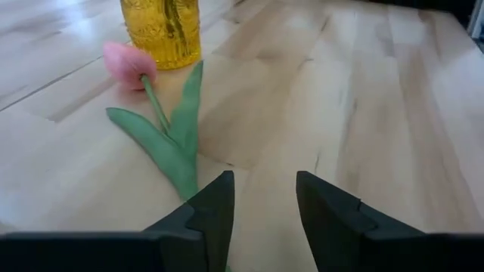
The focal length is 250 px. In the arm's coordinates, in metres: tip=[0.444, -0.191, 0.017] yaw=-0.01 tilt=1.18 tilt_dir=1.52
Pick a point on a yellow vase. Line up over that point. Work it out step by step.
Yellow vase: pixel (162, 30)
Going straight down, the gripper lands at: (258, 209)
Error right in the image ≈ -0.078 m
Error up in the image ≈ 0.135 m
Image right, in the arm's axes = (cos(yaw), sin(yaw)) = (cos(-0.01), sin(-0.01)) = (1.000, -0.010)
Image up, in the arm's axes = (-sin(yaw), cos(yaw)) = (0.010, 1.000)
Move = error right × image right + error up × image up = -0.078 × (1.000, -0.010) + 0.135 × (0.010, 1.000) = (-0.077, 0.136) m
New position = tip + move = (0.444, -0.191) + (-0.077, 0.136) = (0.367, -0.055) m
Length of the move = √((-0.077)² + 0.136²) = 0.156 m
Lined up before the move (within 0.02 m)? 0.156 ≥ 0.02, so no
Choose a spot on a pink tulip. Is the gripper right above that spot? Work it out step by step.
Pink tulip: pixel (129, 64)
Going straight down, the gripper lands at: (258, 209)
Error right in the image ≈ -0.094 m
Error up in the image ≈ 0.098 m
Image right, in the arm's axes = (cos(yaw), sin(yaw)) = (cos(-0.01), sin(-0.01)) = (1.000, -0.010)
Image up, in the arm's axes = (-sin(yaw), cos(yaw)) = (0.010, 1.000)
Move = error right × image right + error up × image up = -0.094 × (1.000, -0.010) + 0.098 × (0.010, 1.000) = (-0.093, 0.099) m
New position = tip + move = (0.444, -0.191) + (-0.093, 0.099) = (0.351, -0.092) m
Length of the move = √((-0.093)² + 0.099²) = 0.136 m
Lined up (within 0.02 m)? 0.136 ≥ 0.02, so no
